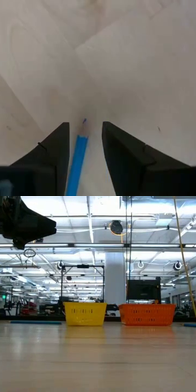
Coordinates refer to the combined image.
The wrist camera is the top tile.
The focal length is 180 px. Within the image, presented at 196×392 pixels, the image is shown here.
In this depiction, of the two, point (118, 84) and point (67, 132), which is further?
point (118, 84)

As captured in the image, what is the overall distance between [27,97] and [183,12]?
0.367ft

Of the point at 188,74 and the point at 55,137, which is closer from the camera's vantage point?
the point at 55,137

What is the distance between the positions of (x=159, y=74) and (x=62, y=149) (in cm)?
8.2

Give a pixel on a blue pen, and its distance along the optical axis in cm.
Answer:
(77, 163), 11.9 cm

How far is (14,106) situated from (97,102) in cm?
5.5

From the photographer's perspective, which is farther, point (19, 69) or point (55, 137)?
point (19, 69)

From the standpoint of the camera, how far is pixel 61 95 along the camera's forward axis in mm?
114

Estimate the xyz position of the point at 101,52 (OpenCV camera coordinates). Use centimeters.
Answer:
(0.1, -2.9, 11.3)

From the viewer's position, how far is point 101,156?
0.12m

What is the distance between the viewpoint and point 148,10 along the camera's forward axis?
114 millimetres

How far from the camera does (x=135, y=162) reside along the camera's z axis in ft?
0.21

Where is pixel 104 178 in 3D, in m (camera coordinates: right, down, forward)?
(0.004, 0.058, 0.128)

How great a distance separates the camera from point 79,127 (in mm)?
119

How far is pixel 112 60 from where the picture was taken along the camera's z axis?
115 mm

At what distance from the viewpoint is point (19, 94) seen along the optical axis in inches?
4.31

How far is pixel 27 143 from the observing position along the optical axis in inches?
4.53

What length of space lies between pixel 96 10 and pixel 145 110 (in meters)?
0.07
